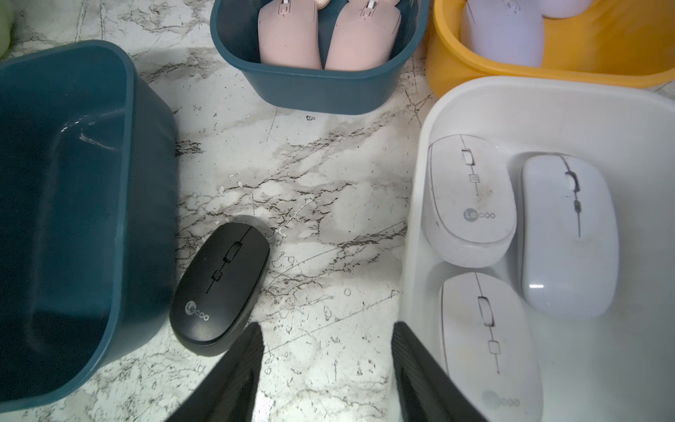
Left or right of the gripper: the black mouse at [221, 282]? left
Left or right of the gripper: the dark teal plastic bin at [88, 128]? left
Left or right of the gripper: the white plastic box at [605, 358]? right
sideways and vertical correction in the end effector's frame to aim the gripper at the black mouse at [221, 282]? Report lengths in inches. 3.3 inches left and 1.6 inches down
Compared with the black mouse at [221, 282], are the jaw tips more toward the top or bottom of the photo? bottom
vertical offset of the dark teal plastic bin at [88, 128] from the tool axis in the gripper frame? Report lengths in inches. 1.7 inches up
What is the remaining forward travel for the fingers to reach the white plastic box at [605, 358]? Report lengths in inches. 1.7 inches
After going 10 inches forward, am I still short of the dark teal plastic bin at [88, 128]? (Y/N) N
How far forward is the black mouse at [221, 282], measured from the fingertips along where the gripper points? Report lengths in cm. 7.4 centimetres
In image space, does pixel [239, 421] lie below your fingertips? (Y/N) Y
